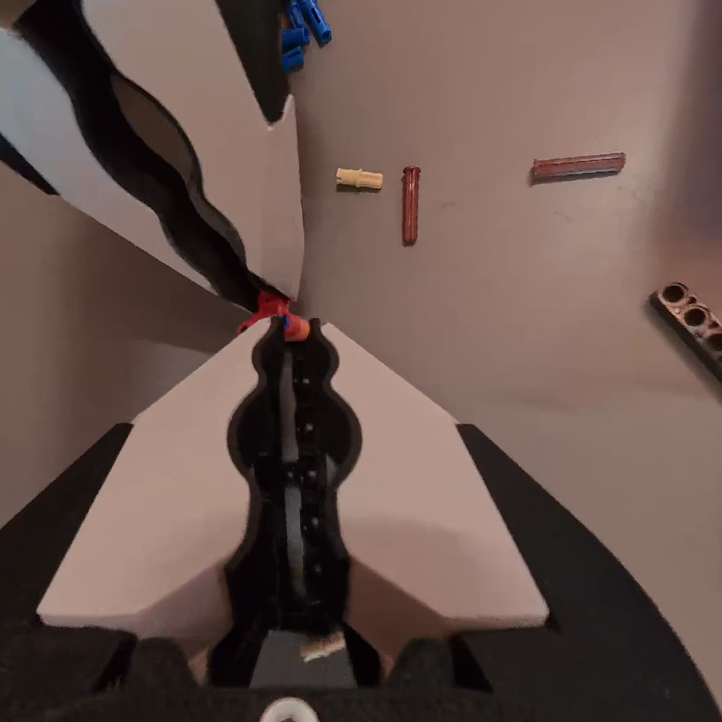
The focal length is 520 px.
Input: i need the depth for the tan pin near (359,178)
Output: 17.7 centimeters
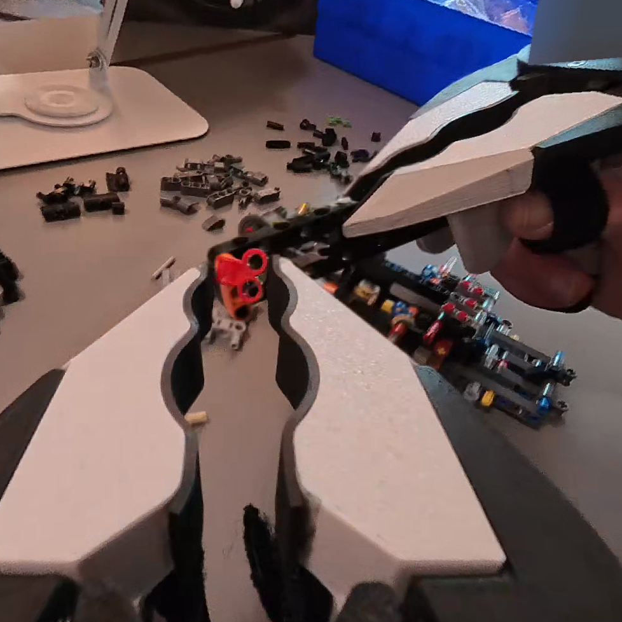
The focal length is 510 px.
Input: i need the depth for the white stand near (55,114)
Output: 41.1 centimeters
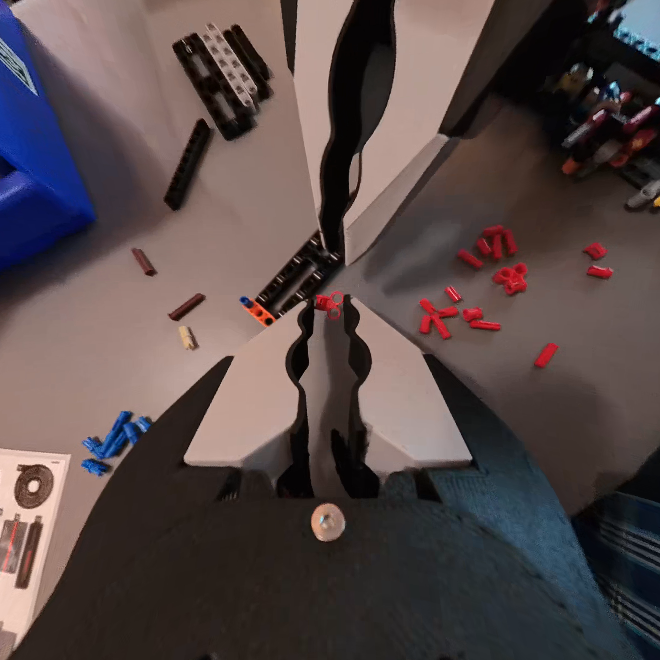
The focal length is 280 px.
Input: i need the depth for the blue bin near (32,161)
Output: 15.5 centimeters
